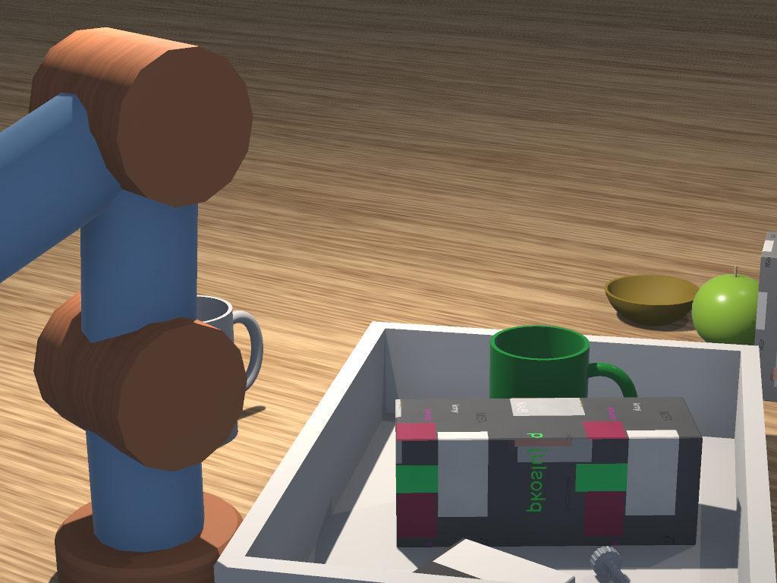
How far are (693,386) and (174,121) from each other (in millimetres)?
495

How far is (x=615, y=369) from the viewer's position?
3.438 feet

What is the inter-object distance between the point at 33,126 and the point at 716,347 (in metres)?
0.55

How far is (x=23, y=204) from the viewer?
2.641 feet

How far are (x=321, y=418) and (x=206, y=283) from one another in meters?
0.54

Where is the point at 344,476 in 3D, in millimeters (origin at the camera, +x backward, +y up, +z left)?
(-1051, -131, 32)

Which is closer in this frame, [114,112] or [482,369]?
[114,112]

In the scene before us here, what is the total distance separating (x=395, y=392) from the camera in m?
1.18

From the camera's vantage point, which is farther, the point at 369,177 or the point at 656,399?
the point at 369,177

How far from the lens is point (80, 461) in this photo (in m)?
1.11

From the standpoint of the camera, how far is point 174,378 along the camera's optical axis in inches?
33.97

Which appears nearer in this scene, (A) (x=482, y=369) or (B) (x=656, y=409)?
(B) (x=656, y=409)

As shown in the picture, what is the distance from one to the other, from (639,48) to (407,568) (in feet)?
6.78

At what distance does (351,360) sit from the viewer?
43.26 inches

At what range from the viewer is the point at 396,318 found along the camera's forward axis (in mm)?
1407

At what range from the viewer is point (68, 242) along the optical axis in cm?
165.5

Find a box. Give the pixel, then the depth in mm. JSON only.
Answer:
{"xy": [546, 471], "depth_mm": 956}

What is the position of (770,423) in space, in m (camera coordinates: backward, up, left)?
(-1.167, -0.104, -0.302)
